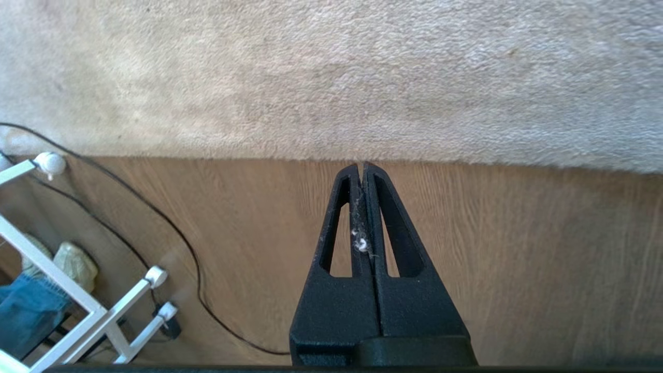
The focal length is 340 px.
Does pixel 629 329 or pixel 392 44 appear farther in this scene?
pixel 629 329

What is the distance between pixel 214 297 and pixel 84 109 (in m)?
0.487

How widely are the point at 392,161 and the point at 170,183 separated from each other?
437mm

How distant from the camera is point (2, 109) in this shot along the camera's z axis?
68.9cm

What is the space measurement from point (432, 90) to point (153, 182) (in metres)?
0.546

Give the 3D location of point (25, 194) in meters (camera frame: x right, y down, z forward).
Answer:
(-0.851, 0.003, 0.919)

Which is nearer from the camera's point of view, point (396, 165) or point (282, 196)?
point (396, 165)

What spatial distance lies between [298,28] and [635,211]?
38.2cm

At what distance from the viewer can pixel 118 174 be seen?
0.671 meters

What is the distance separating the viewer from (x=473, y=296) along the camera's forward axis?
0.480 meters

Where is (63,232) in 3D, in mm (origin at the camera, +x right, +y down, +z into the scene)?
(-779, 115, 964)

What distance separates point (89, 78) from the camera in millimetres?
525

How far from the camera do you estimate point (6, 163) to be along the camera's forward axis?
0.808m

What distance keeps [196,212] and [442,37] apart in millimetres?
529

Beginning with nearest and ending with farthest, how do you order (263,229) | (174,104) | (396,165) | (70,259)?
(396,165)
(174,104)
(263,229)
(70,259)

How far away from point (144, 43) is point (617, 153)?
54.4cm

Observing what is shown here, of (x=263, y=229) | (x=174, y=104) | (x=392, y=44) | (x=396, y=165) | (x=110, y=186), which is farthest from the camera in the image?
(x=110, y=186)

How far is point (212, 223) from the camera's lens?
0.645 m

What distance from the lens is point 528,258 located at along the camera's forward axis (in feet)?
1.333

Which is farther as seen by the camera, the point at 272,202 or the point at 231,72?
the point at 272,202

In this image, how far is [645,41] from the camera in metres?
0.246

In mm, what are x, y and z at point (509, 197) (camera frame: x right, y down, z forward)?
(196, 6, 371)

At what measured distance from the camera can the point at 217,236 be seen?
0.662 metres
